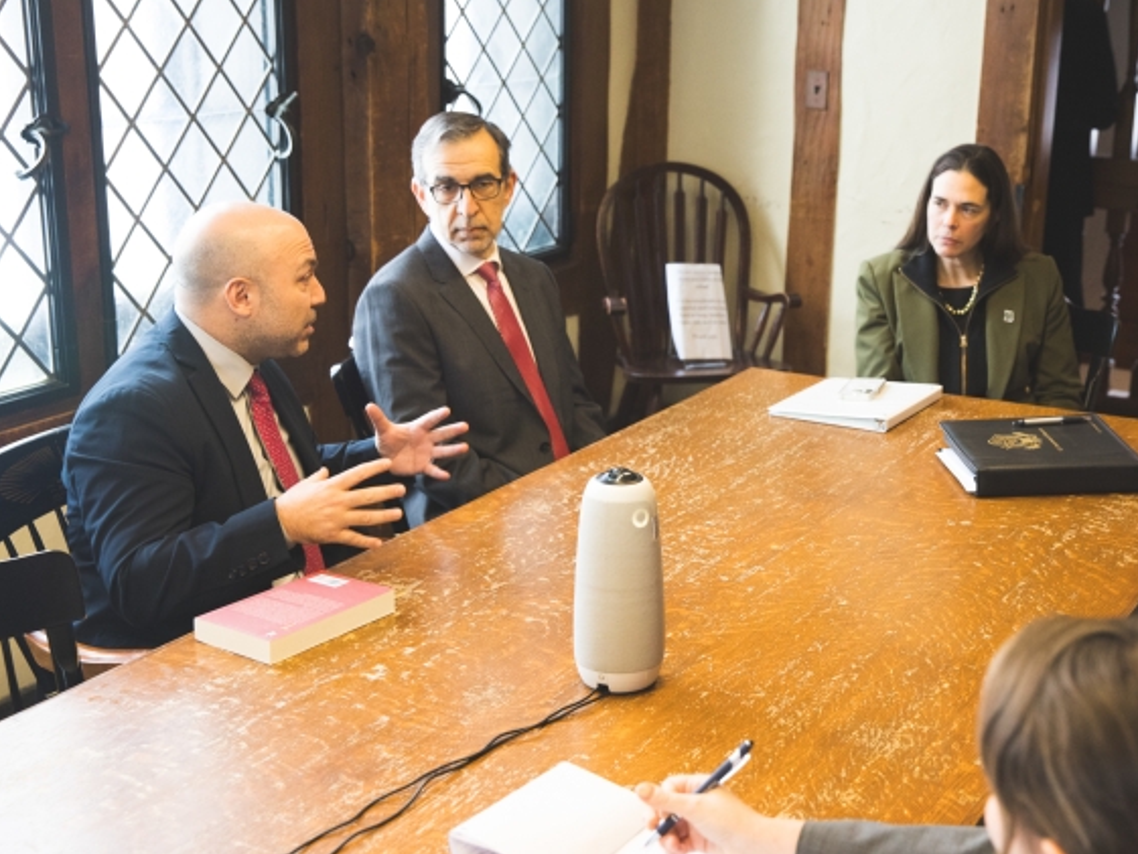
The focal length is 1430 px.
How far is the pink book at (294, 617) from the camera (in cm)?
187.3
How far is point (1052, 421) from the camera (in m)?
2.866
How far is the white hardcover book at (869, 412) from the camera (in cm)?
303.9
